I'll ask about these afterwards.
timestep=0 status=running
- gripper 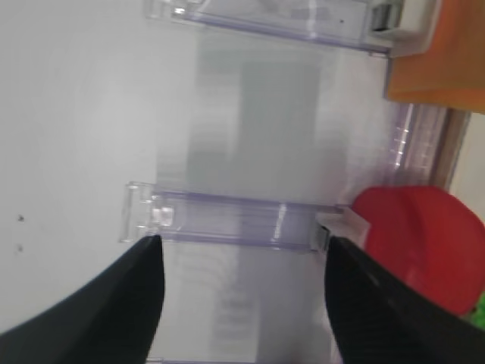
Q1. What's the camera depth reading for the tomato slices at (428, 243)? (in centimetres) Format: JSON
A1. {"estimate_cm": 20.1}

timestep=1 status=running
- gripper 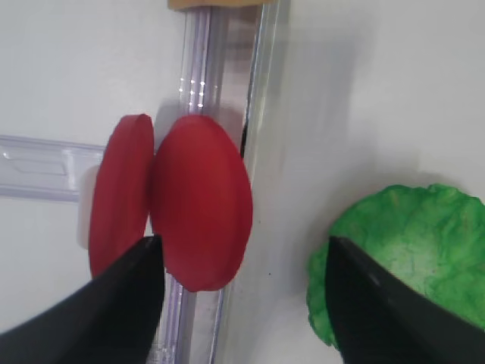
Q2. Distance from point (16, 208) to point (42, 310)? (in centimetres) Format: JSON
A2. {"estimate_cm": 6.7}

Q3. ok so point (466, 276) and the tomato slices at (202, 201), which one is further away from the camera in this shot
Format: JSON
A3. {"estimate": "point (466, 276)"}

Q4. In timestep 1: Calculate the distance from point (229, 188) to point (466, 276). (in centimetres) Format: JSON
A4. {"estimate_cm": 16.4}

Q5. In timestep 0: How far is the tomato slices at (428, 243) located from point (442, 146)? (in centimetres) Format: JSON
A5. {"estimate_cm": 8.6}

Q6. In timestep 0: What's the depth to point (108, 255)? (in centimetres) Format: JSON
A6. {"estimate_cm": 24.3}

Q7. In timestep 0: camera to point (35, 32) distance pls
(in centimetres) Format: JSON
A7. {"estimate_cm": 21.4}

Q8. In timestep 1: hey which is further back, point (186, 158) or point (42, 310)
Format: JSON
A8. {"estimate": "point (42, 310)"}

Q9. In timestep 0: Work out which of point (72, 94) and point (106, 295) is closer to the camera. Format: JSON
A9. {"estimate": "point (106, 295)"}

